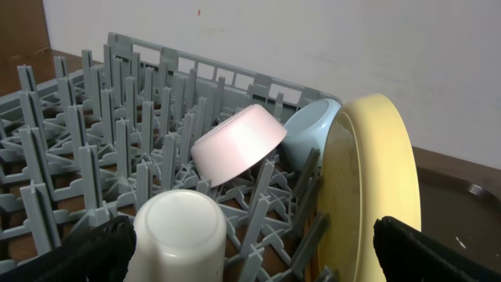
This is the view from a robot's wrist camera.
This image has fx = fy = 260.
Give the along-axis distance from the fingertip plane to the yellow plate at [369, 191]. 3.6 cm
Which way should the end effector shift to line up with the yellow plate at [369, 191], left or right? Right
